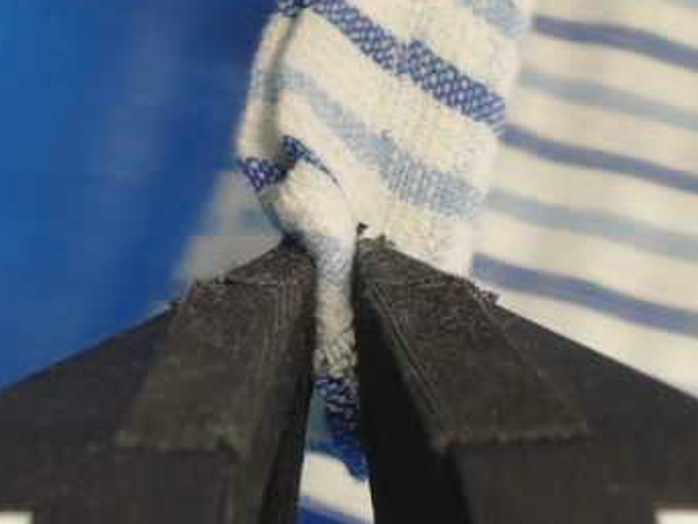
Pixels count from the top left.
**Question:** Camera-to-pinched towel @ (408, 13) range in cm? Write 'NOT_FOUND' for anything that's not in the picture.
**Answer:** 17.8

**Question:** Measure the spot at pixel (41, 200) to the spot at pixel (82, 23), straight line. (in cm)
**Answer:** 4.2

